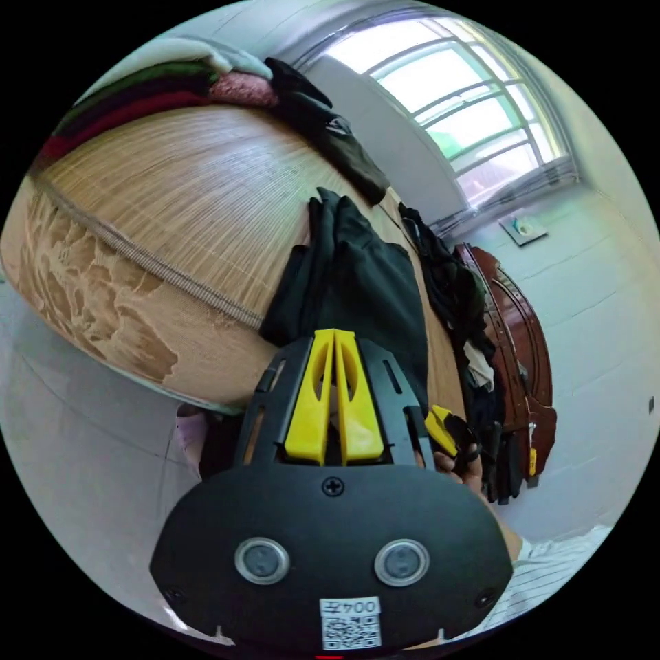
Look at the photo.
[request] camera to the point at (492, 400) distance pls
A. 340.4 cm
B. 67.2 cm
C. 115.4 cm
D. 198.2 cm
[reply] B
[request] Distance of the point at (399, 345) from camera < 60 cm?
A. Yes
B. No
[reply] A
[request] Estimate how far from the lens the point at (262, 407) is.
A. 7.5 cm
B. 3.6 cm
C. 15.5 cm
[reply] A
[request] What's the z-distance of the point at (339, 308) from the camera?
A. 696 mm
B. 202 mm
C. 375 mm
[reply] B
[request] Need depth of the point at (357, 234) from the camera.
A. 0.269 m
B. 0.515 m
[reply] A
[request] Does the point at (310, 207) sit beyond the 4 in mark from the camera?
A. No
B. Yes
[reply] B
